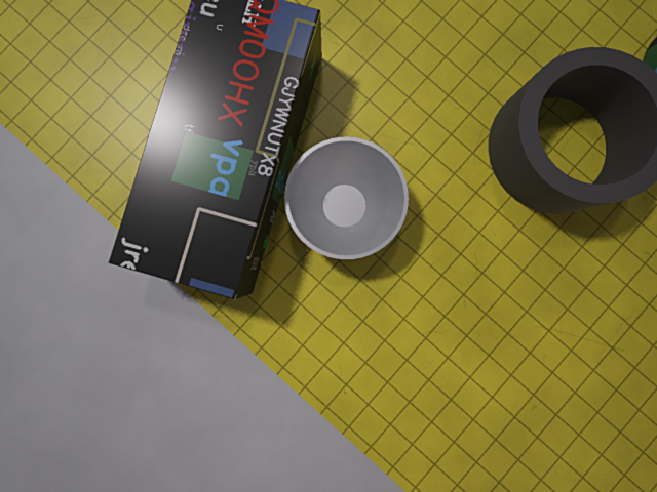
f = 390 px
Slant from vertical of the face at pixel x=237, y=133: 90°
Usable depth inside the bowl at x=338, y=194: 0.033 metres
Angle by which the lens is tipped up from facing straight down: 3°
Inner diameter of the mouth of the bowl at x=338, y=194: 0.075 metres
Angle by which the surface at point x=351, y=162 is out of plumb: 35°
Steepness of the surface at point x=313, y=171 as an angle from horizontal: 57°
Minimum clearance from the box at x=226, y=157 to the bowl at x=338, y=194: 0.007 metres
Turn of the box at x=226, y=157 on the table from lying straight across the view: 74°
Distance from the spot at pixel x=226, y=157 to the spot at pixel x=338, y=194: 0.088 metres
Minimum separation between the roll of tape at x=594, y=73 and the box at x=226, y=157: 0.135 metres
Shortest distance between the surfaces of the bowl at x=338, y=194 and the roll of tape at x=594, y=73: 0.073 metres
